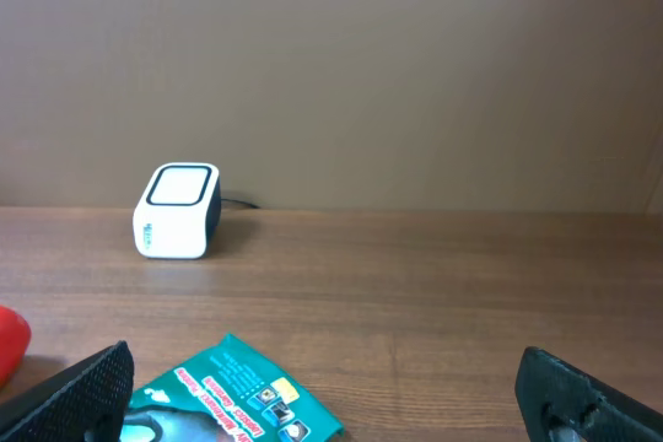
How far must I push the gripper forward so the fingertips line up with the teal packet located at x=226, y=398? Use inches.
About 5.2 in along the axis.
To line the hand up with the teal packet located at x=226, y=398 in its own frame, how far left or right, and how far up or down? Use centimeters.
In gripper coordinates, pointing the fingers straight at the teal packet located at x=226, y=398 calls for a shift of 7.1 cm to the left and 16.2 cm down.
